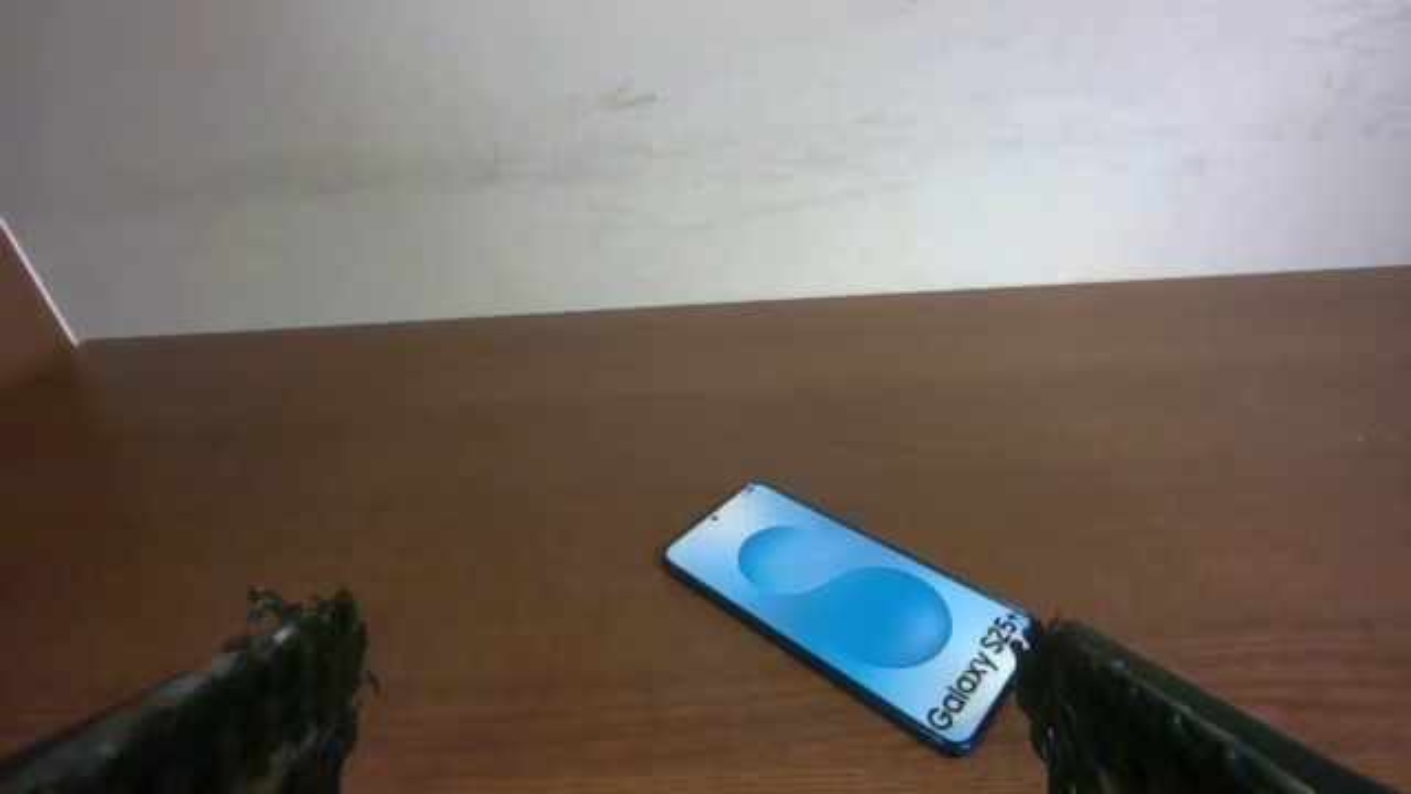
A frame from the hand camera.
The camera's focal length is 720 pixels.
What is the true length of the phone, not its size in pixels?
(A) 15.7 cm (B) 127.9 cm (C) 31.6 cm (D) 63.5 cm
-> (A)
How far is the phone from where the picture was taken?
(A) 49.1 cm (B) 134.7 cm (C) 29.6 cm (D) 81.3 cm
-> (C)
